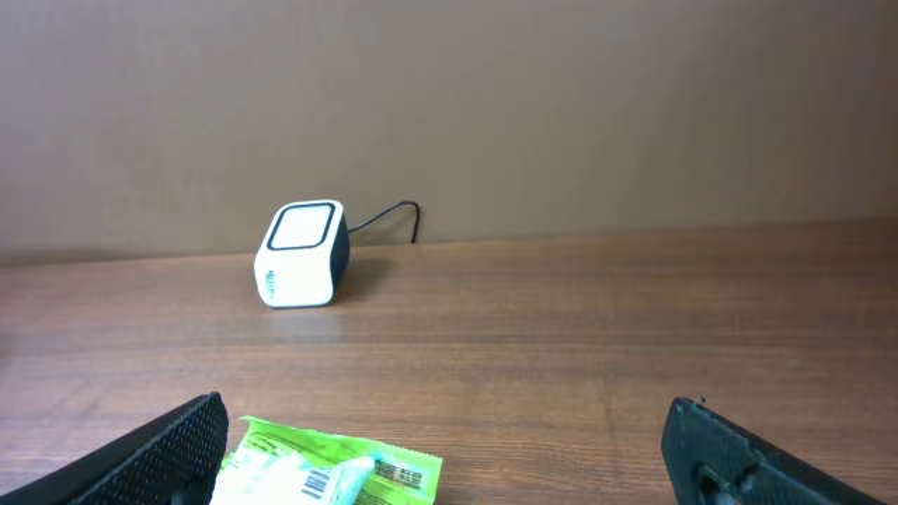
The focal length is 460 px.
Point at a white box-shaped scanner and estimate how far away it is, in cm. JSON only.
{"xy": [303, 250], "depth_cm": 50.4}
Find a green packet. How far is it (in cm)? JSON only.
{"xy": [400, 484], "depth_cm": 26.5}
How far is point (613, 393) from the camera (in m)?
0.345
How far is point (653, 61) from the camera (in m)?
0.510
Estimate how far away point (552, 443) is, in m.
0.309
